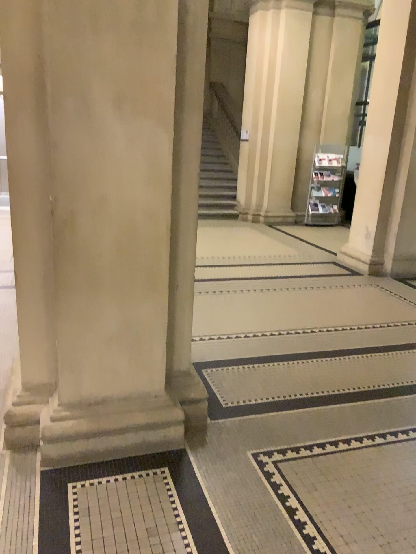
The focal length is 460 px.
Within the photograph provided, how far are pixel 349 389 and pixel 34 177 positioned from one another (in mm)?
2386

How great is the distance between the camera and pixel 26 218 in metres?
2.16

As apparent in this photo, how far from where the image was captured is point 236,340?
3.85 meters

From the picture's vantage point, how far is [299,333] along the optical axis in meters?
4.04

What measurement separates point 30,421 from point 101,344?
580 mm

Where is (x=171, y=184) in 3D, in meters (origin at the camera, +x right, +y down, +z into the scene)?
(-0.18, -0.44, 2.31)

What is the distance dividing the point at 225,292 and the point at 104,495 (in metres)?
3.08

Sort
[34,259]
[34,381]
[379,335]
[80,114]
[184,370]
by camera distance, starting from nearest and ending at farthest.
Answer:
[80,114]
[34,259]
[34,381]
[184,370]
[379,335]

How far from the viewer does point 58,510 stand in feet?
6.54

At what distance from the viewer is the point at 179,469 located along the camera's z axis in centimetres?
227

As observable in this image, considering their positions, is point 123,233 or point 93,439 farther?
point 93,439

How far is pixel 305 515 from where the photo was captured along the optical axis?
6.71 feet

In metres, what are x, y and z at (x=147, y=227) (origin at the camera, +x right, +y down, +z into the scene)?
(-0.28, -0.21, 2.16)

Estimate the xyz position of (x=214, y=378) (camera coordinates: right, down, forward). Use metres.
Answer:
(0.05, 0.75, 3.20)

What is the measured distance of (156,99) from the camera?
6.68ft

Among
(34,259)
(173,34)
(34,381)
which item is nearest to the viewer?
(173,34)

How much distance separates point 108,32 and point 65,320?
1283mm

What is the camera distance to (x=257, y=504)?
6.89 feet

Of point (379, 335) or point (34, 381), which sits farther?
point (379, 335)

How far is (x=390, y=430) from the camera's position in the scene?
8.84 ft

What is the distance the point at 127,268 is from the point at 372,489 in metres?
1.59

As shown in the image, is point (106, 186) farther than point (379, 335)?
No

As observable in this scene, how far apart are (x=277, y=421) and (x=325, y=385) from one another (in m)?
0.63
